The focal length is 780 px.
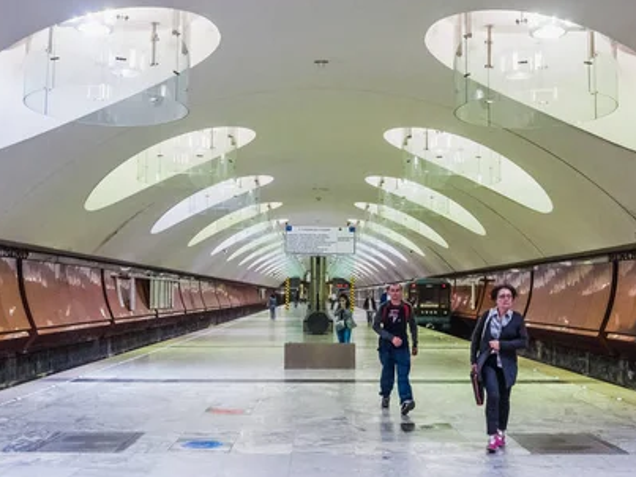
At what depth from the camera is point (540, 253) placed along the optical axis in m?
20.4

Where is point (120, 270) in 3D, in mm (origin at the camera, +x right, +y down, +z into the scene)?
(-5742, 940, 22593)

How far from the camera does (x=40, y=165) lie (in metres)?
12.4

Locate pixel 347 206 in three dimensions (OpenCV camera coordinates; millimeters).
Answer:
(1122, -1214, 29125)

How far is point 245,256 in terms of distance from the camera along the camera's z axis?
45512mm

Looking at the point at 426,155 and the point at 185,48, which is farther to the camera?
the point at 426,155

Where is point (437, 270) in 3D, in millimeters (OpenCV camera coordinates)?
(5799, 1562, 37650)

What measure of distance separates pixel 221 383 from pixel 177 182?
234 inches

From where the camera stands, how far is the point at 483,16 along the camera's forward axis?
9.18 meters

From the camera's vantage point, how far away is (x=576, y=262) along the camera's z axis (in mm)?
17766

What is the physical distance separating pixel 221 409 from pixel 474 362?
12.8 ft

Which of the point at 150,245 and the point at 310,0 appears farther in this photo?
the point at 150,245

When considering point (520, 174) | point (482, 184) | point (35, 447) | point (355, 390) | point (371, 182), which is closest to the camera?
point (35, 447)

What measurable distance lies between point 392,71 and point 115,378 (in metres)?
7.74

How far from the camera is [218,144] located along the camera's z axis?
1493 centimetres

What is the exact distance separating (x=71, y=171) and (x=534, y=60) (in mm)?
8149

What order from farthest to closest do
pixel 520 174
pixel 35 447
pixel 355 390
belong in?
1. pixel 520 174
2. pixel 355 390
3. pixel 35 447

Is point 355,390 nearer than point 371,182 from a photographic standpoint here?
Yes

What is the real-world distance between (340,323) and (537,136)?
7.95m

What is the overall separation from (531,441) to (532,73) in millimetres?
4220

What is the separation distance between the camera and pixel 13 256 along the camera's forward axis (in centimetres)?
1439

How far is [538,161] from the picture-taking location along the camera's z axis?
14.2 m

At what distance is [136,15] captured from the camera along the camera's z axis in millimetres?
8957
